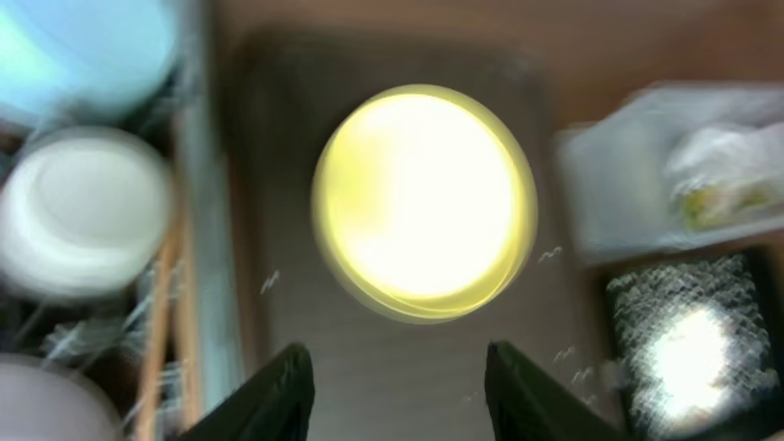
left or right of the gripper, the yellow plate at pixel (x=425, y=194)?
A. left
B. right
B
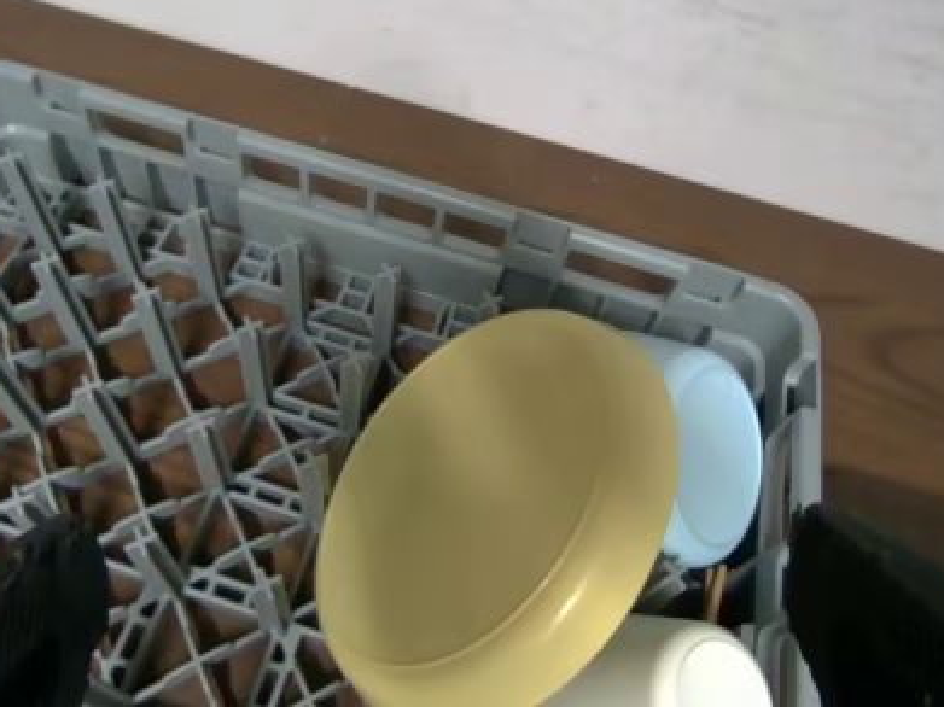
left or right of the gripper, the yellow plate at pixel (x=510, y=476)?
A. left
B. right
B
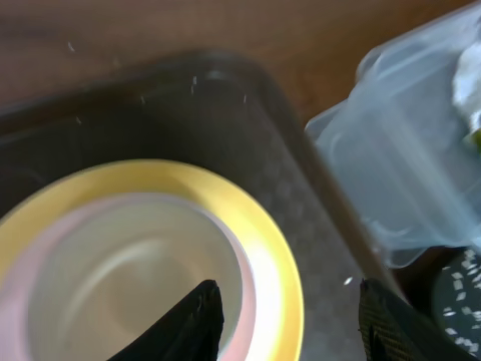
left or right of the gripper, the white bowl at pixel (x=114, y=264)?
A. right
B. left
B
